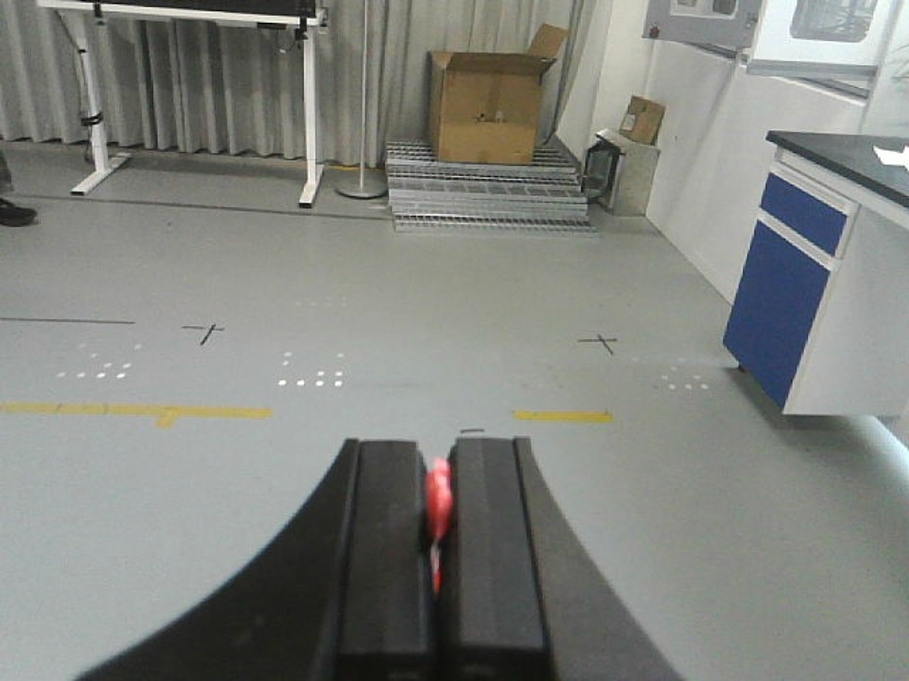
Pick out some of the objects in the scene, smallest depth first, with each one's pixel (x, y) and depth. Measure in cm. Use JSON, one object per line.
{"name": "blue and white cabinet", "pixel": [820, 314], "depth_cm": 175.1}
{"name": "metal grating step", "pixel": [435, 224], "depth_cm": 320.1}
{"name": "metal grating step", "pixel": [412, 207], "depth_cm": 326.4}
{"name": "cardboard box", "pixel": [485, 108], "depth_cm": 333.2}
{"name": "metal grating step", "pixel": [489, 192], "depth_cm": 334.0}
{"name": "cardboard box", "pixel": [642, 119], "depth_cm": 341.8}
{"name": "metal grating step", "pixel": [435, 170], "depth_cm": 342.7}
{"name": "metal grating step", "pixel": [405, 152], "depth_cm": 358.1}
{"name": "black lantern", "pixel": [602, 161], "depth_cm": 361.7}
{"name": "gray curtain", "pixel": [181, 85], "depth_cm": 367.5}

